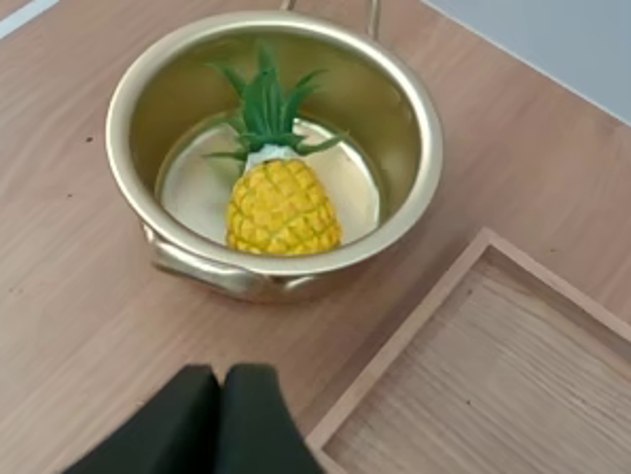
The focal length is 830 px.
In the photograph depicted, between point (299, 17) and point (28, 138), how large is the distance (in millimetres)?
172

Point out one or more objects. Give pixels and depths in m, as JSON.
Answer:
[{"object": "tray", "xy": [526, 432], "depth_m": 0.403}, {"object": "pineapple", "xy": [278, 204], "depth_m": 0.399}, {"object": "pot", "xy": [134, 151], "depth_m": 0.401}]

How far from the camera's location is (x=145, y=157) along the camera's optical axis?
43.0 centimetres

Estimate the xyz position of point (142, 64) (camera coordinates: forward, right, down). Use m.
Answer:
(0.418, -0.089, -0.089)

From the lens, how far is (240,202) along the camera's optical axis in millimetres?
410

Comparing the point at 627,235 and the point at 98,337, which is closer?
the point at 98,337

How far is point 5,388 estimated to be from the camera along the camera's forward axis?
397 mm

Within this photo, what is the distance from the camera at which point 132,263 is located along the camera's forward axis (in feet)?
1.440

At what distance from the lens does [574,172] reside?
0.500 metres

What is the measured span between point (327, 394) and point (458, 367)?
0.067 metres

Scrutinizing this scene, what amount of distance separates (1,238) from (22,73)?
4.66 inches

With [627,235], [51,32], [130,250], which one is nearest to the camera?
[130,250]

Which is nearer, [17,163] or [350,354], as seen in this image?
[350,354]

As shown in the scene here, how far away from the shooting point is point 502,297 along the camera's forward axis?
0.440 m

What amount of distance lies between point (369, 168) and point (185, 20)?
0.168 m

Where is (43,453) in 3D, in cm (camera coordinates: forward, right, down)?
(38.4, -12.4, 9.9)

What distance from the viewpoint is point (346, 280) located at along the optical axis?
17.04 inches

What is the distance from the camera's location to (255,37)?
1.457 feet
